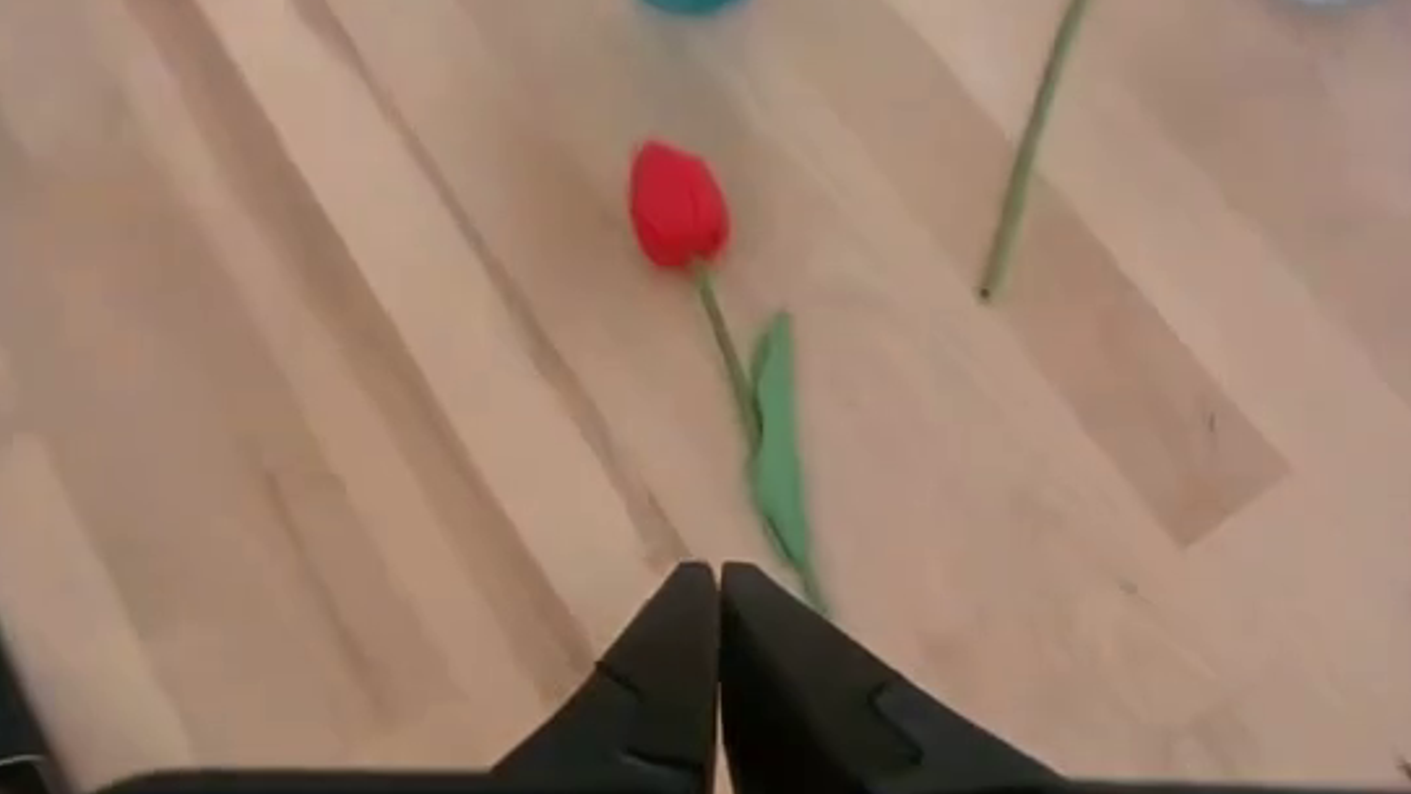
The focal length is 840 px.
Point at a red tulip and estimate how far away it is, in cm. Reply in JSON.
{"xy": [680, 219], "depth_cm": 28.9}
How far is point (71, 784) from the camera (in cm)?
29.5
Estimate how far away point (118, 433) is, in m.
0.320
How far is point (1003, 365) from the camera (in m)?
0.298
